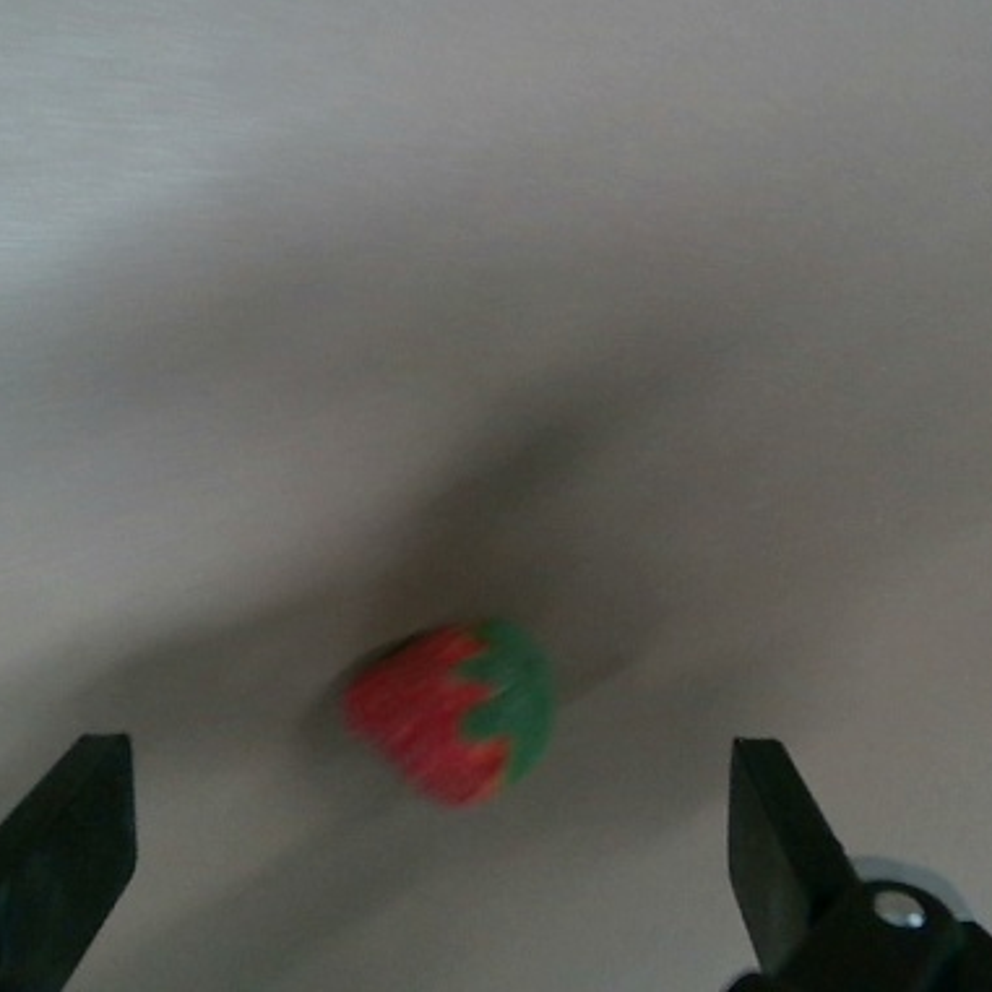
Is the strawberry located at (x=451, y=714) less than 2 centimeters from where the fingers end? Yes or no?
Yes
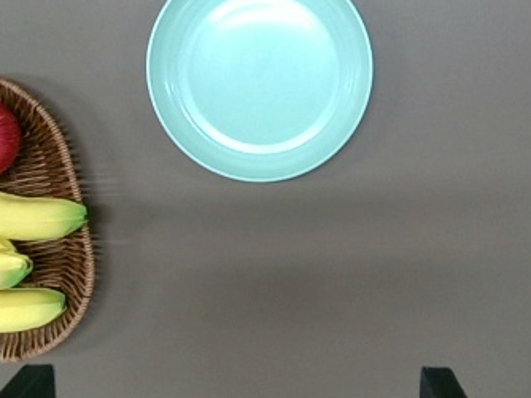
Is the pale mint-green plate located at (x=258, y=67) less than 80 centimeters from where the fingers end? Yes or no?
Yes
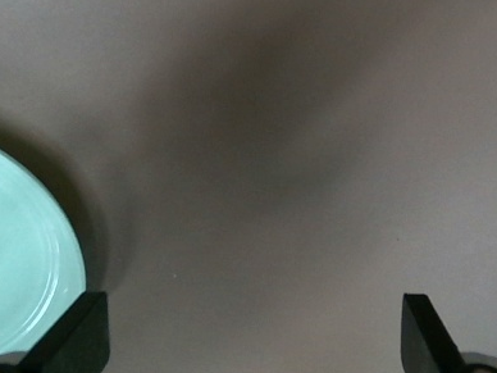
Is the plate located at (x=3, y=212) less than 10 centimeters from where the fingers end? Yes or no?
No
